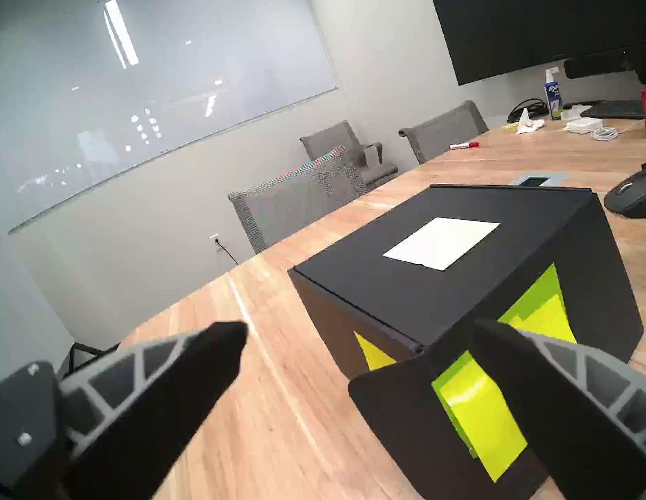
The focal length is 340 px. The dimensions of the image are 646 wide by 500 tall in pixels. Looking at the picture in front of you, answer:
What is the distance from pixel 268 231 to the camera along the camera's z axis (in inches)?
44.11

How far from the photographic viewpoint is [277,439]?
1.200 ft

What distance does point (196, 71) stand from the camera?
2.355 meters

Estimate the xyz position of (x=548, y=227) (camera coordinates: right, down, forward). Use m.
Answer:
(0.171, -0.017, 0.233)

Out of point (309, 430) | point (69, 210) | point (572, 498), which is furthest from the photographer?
point (69, 210)

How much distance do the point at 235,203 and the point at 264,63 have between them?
1.908 metres

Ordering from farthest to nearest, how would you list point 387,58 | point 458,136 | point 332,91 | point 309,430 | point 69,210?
point 332,91 > point 69,210 > point 387,58 > point 458,136 > point 309,430

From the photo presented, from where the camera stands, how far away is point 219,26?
233.8cm

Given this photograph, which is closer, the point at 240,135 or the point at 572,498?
the point at 572,498

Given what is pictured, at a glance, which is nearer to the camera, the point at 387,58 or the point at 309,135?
the point at 387,58

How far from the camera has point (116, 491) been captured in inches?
2.28

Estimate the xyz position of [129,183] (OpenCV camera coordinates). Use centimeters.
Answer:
(-137.8, -46.0, 235.5)

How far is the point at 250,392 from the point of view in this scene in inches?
17.89

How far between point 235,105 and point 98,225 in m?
1.314

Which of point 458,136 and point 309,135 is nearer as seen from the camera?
point 458,136

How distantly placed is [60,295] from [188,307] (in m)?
2.166

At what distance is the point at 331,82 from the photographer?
8.913 feet

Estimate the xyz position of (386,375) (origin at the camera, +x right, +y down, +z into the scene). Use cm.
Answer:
(3.7, 7.4, 19.6)

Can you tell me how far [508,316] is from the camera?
203 mm

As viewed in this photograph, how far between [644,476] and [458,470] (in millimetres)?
190

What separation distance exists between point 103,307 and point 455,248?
9.248ft

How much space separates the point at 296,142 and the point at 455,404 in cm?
272.0

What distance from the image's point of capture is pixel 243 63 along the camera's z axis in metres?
2.453
